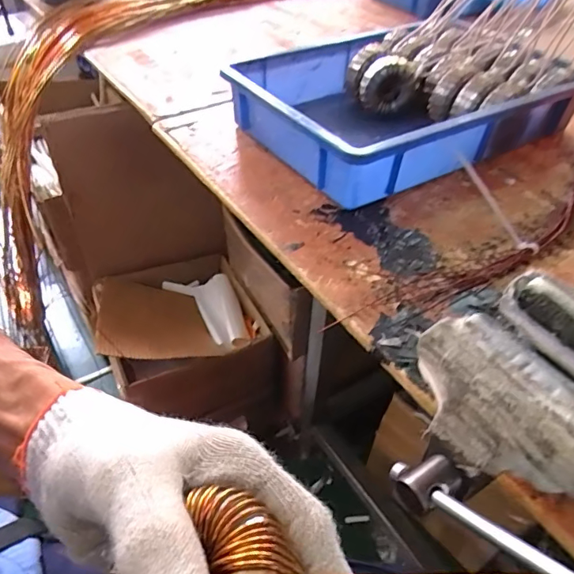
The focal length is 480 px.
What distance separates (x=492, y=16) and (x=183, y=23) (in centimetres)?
62.3

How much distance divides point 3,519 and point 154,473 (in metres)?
0.336

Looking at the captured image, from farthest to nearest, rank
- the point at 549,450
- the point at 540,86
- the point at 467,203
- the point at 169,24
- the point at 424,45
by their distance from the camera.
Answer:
the point at 169,24, the point at 424,45, the point at 540,86, the point at 467,203, the point at 549,450

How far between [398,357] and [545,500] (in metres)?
0.144

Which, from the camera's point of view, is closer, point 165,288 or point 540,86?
point 540,86

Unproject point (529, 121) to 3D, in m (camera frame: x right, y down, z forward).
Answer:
(0.293, -0.199, 0.609)

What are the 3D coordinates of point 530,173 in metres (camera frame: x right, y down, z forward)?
(0.301, -0.139, 0.617)

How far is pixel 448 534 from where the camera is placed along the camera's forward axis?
3.050ft

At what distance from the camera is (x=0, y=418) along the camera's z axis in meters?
0.249

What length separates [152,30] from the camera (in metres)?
1.037

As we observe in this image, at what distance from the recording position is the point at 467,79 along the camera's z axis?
61.9 centimetres

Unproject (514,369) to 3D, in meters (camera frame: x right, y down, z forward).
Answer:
(0.114, 0.042, 0.245)

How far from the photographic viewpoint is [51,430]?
0.224 meters

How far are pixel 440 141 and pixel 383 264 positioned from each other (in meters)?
0.156

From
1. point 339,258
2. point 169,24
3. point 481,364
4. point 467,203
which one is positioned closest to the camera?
point 481,364

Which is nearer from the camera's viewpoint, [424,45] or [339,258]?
[339,258]

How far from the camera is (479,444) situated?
0.241 meters

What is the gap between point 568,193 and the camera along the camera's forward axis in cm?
59.0

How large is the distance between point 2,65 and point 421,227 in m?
1.477

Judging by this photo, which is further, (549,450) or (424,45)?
(424,45)

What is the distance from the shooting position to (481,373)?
0.248 metres

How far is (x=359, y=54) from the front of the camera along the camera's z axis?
704 millimetres

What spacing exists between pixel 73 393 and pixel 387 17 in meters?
1.085
